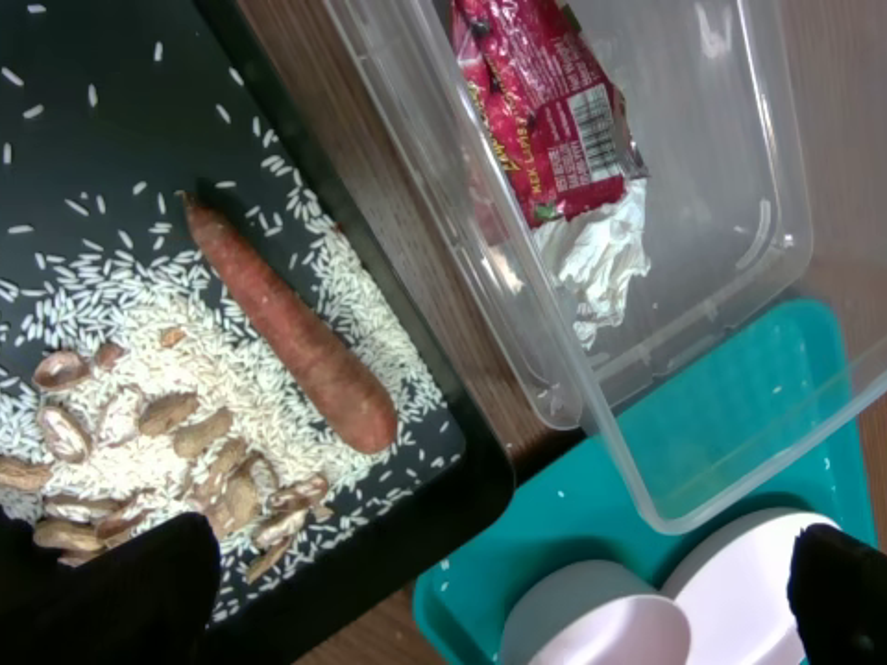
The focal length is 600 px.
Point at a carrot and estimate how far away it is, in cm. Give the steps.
Location: (339, 381)
Edge pixels: (187, 194), (389, 446)
Span in pixels = sqrt((389 - 187)^2 + (446 - 194)^2) = 323 px
True span ≈ 12.6 cm
Depth = focal length * true span / span in pixels = 600 * 12.6 / 323 = 23.4 cm
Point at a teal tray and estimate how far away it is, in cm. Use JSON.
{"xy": [568, 523], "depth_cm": 35.5}
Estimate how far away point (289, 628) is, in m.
0.284
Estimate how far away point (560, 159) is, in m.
0.229
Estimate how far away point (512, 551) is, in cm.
34.5
